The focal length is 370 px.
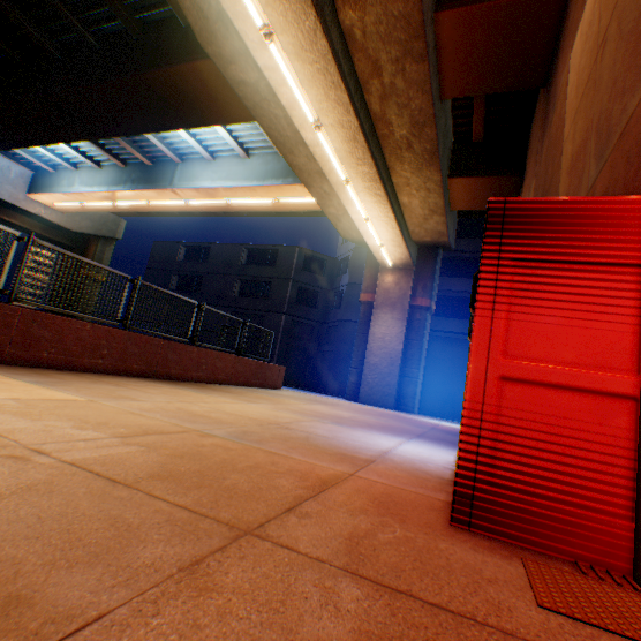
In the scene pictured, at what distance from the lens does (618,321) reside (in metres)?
2.02

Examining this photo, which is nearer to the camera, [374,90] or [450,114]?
[374,90]

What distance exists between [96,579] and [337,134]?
8.95 meters

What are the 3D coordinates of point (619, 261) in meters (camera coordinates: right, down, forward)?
(1.70, -0.34, 2.08)

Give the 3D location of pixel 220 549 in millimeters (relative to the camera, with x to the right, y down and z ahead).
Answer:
(-362, 834, 1353)

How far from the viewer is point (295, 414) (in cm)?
650

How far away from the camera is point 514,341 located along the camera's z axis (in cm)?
219

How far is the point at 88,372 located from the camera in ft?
23.1

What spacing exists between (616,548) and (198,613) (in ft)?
6.58

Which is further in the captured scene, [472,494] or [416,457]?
[416,457]

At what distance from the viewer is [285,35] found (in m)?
6.19

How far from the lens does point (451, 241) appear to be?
15547 mm

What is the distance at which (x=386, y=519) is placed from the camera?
6.54 ft

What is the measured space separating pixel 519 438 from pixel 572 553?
0.58 metres

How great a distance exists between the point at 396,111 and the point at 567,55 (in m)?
3.53

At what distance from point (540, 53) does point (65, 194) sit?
2142 centimetres

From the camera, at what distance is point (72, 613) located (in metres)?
0.91

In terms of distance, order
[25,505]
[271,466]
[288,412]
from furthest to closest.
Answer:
[288,412] > [271,466] > [25,505]

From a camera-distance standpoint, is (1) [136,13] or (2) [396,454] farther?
(1) [136,13]

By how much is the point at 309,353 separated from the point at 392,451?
27350 mm

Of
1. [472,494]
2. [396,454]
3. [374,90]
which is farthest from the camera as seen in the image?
[374,90]

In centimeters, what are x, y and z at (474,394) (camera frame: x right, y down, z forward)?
(92, 44, 220)

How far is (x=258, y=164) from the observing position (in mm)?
14789
